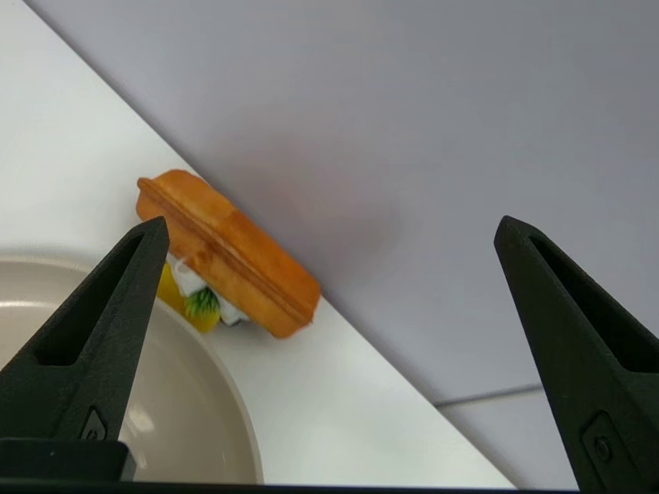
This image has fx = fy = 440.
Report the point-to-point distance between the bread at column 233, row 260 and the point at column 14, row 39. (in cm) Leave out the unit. 24.0
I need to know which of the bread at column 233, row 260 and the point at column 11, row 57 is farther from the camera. point at column 11, row 57
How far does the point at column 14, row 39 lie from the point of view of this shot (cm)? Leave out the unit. 29.2
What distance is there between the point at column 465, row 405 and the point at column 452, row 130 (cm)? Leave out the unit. 18.0
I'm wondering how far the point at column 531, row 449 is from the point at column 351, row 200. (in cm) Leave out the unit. 19.3
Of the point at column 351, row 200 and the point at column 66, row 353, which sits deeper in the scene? point at column 351, row 200
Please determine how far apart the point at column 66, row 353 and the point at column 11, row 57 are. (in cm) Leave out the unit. 30.0
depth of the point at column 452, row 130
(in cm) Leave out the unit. 20.3
